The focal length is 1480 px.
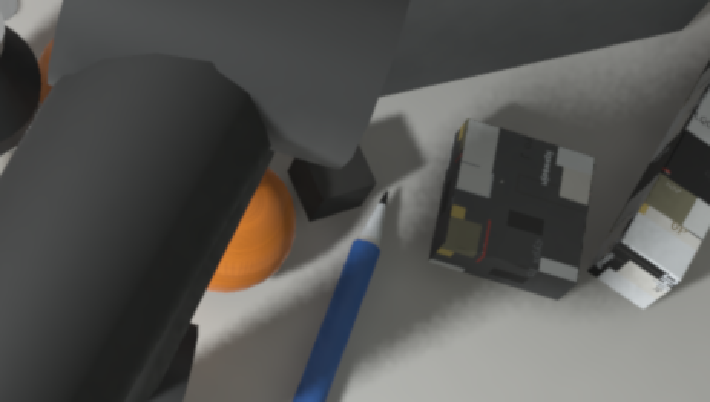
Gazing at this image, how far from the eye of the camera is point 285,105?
271 mm

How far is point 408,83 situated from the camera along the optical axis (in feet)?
2.696

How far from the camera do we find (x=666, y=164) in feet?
2.629

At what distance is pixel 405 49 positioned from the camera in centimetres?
77.5

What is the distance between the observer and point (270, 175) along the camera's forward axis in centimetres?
72.7

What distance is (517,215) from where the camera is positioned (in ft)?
2.582

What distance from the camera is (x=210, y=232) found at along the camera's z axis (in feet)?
0.906

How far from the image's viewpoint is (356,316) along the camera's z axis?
2.494 feet

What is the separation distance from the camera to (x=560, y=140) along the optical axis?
845 millimetres
